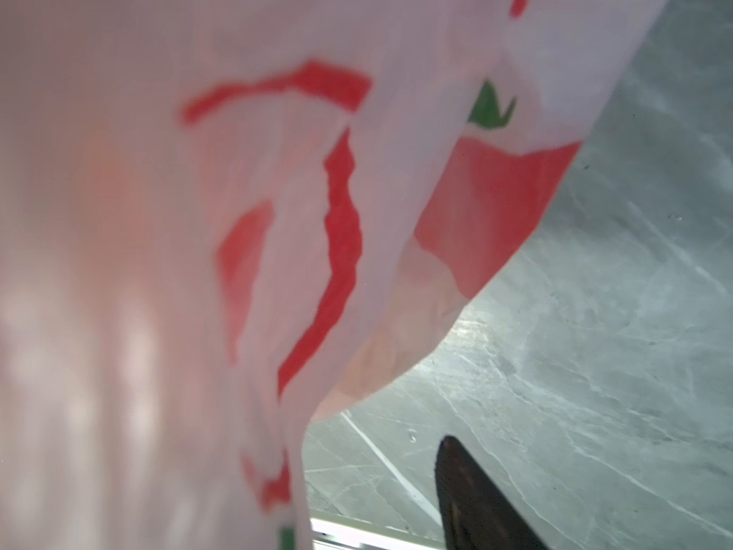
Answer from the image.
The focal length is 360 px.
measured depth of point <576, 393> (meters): 0.19
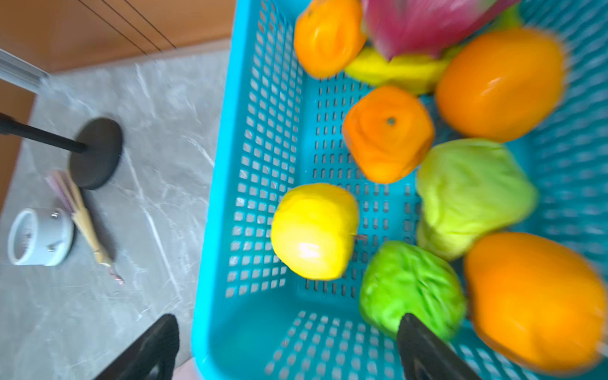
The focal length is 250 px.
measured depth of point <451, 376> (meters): 0.07
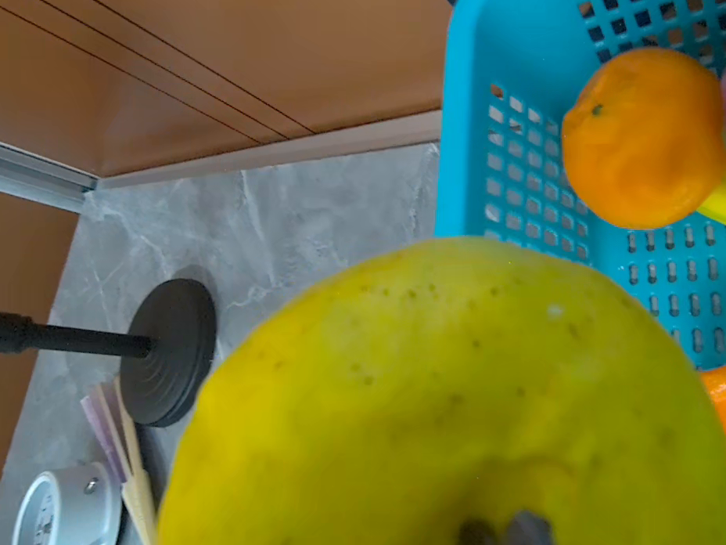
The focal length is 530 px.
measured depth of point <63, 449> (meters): 0.58
